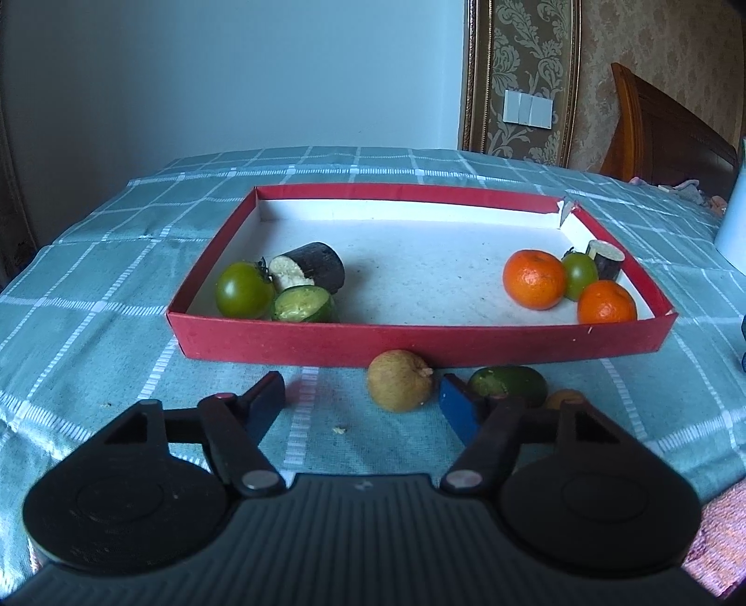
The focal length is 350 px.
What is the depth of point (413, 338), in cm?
15.5
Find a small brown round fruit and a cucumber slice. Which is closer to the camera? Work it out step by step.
Small brown round fruit: at (400, 379), depth ≈ 14.3 cm
Cucumber slice: at (299, 304), depth ≈ 16.7 cm
Depths: 14.3 < 16.7
Closer: small brown round fruit
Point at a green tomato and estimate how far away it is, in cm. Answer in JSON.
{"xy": [245, 293], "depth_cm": 18.0}
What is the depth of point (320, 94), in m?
0.705
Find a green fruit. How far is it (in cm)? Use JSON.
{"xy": [581, 272], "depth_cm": 20.5}
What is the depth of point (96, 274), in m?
0.244
